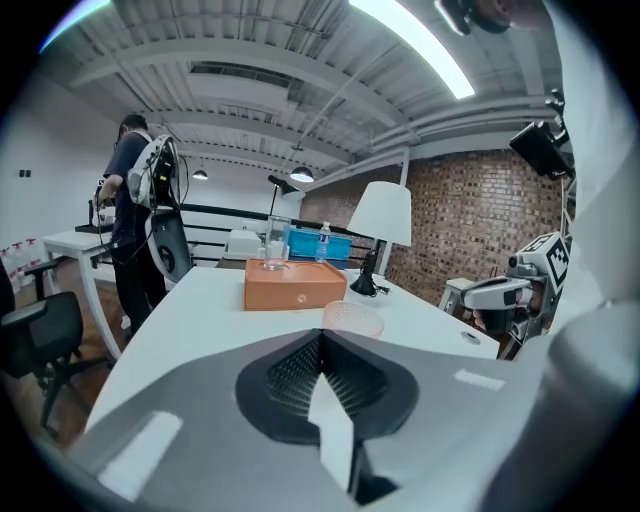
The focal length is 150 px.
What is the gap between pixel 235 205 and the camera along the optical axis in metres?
4.911

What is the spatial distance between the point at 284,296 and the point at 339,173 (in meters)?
4.458

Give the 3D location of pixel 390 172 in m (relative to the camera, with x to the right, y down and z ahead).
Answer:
(1.379, -1.613, 2.574)

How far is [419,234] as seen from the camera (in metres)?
1.989

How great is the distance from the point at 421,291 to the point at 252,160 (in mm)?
5590

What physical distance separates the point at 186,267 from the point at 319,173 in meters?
5.253

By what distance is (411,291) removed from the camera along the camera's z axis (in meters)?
2.026

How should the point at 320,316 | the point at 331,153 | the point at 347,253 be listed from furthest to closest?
the point at 331,153, the point at 347,253, the point at 320,316

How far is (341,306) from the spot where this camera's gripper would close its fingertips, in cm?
10.1

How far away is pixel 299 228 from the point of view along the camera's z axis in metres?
1.863

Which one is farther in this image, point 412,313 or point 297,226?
point 297,226

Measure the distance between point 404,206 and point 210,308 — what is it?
1.806 ft

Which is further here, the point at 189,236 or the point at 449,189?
the point at 189,236

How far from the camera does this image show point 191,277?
0.356 m

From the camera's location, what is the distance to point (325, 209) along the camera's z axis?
470.8cm

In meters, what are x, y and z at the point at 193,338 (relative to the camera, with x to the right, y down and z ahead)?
(-0.198, 0.132, 0.179)

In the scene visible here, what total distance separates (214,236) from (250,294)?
15.273 ft

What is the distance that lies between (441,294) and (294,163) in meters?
5.378

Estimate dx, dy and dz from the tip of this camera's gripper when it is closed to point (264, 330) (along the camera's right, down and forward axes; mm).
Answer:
(-107, 83, 137)

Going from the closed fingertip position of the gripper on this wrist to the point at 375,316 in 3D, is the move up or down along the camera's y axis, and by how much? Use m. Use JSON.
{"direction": "down", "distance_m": 0.031}

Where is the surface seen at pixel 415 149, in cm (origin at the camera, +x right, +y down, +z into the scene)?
(162.7, -179.8, 200.3)

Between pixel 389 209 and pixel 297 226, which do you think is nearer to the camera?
pixel 389 209

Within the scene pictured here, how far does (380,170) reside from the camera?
2.808m

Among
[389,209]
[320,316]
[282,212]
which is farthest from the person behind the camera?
[282,212]

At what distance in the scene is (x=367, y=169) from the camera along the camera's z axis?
10.266 ft

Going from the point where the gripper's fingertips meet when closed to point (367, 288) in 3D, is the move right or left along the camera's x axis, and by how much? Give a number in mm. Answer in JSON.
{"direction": "right", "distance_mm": 153}

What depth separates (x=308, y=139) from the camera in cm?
304.6
